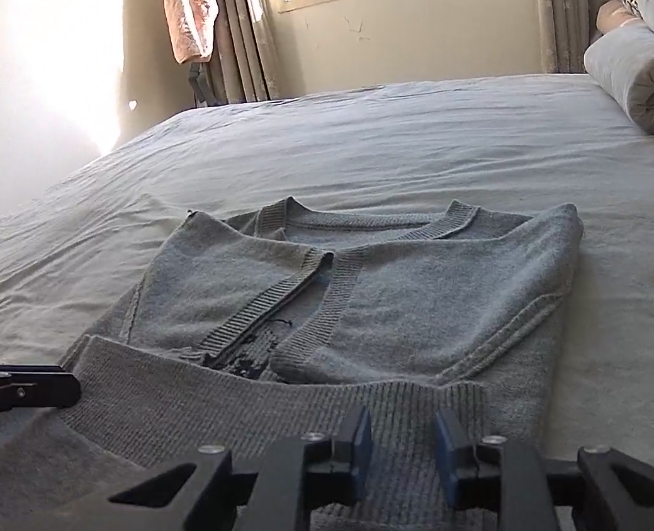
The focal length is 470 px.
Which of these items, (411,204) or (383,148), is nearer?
(411,204)

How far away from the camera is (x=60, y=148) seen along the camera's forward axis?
174.0 centimetres

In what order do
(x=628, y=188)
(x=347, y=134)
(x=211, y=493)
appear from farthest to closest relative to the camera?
(x=347, y=134) > (x=628, y=188) > (x=211, y=493)

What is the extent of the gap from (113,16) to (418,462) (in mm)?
2454

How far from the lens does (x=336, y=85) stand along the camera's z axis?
239.0cm

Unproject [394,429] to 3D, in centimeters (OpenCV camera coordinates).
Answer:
(2.1, 5.2, 14.2)

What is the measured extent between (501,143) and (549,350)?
1.383 feet

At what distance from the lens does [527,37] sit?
76.06 inches

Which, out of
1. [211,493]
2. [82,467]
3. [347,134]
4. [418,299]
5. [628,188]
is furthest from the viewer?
[347,134]

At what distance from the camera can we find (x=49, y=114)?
1660mm

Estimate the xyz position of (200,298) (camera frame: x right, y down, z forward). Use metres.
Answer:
(-0.088, 0.022, 0.317)

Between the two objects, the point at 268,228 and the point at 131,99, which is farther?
the point at 131,99

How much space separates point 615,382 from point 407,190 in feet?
0.982

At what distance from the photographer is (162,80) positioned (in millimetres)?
2277

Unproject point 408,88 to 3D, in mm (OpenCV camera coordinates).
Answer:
(209, -490, 1211)

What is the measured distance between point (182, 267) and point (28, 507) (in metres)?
0.237

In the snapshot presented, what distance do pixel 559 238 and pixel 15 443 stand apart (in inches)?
12.59

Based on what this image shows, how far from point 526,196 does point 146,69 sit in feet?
7.652

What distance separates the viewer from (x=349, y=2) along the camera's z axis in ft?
7.134

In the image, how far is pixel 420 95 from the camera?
1036 millimetres

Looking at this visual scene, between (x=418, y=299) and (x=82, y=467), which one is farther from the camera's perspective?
(x=418, y=299)

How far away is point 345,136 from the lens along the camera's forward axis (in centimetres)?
74.1

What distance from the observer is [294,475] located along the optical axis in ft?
0.257
